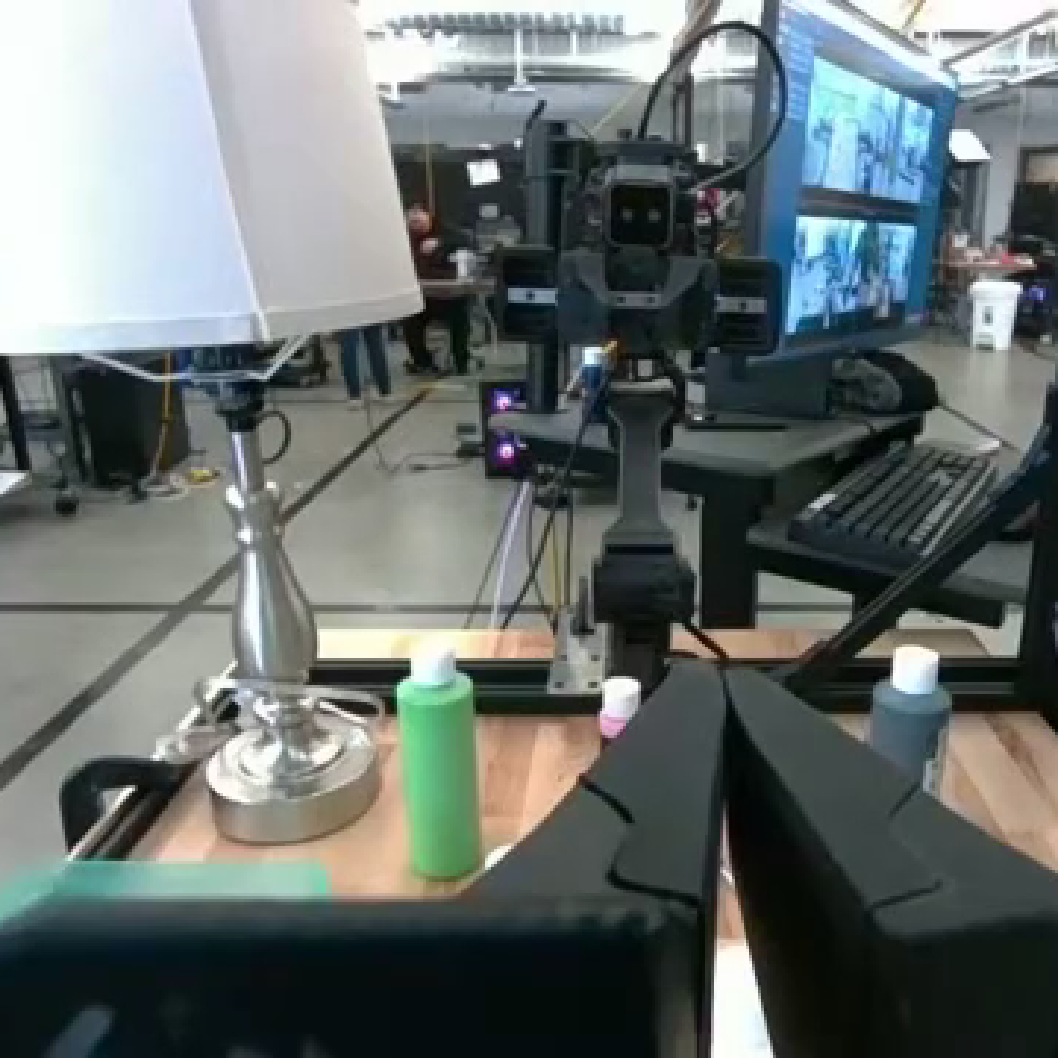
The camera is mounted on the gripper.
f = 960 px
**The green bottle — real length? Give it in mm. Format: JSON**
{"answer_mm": 138}

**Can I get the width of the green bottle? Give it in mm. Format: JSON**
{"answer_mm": 42}

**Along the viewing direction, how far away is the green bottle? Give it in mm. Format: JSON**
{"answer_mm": 548}

